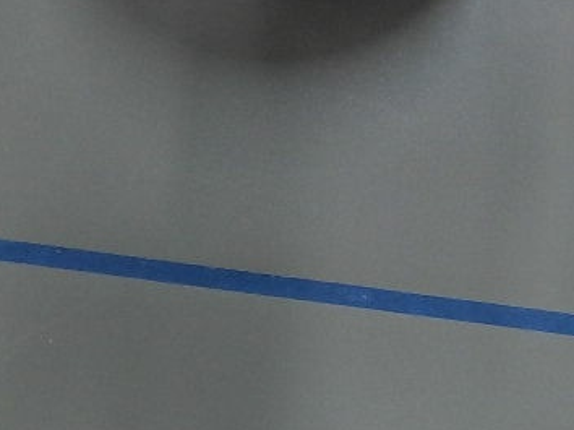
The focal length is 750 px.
In this image, the depth of the spot at (161, 86) is roughly 14.2 inches.
In this image, the depth of the spot at (391, 203) is roughly 13.8 inches.
In this image, the depth of the spot at (329, 218) is roughly 13.8 inches.
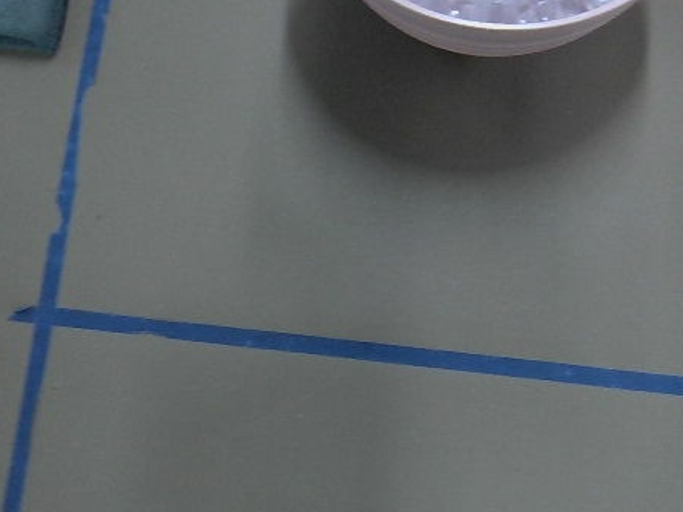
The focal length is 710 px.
In this image, the depth of the spot at (91, 437) is roughly 15.2 inches.
In this image, the depth of the spot at (484, 466) is roughly 14.3 inches.
In this image, the depth of the spot at (323, 78) is roughly 16.1 inches.
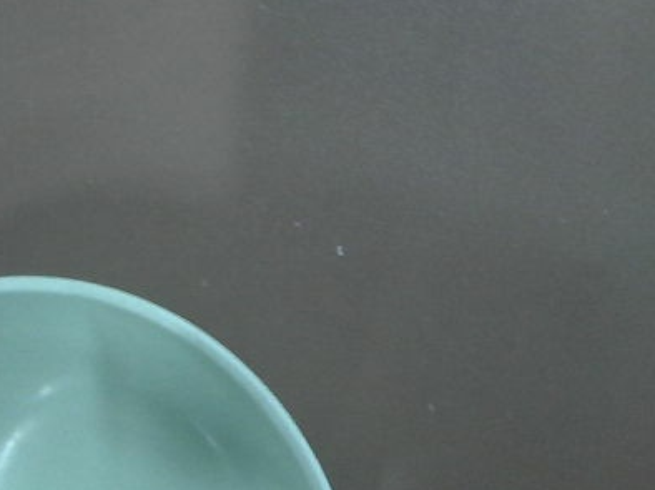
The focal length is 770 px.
In this image, the depth of the spot at (564, 233) is roughly 8.3 inches.
In this image, the depth of the spot at (215, 215) is roughly 8.4 inches.
In this image, the depth of the spot at (630, 371) is roughly 8.2 inches.
